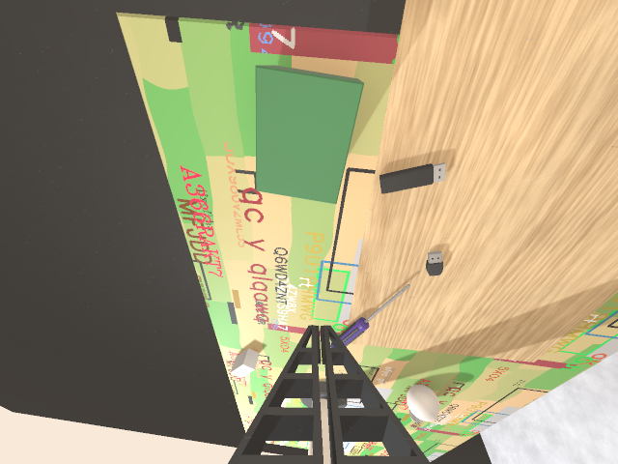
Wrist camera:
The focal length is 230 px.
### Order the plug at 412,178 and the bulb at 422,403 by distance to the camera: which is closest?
The plug.

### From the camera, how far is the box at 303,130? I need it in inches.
5.1 in.

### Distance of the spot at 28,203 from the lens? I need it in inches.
42.0 in.

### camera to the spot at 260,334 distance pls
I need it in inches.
14.2 in.

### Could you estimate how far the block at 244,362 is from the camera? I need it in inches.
14.6 in.

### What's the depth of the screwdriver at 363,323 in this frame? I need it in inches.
11.6 in.

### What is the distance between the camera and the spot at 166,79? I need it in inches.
6.7 in.

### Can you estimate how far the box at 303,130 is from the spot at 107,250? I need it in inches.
59.1 in.

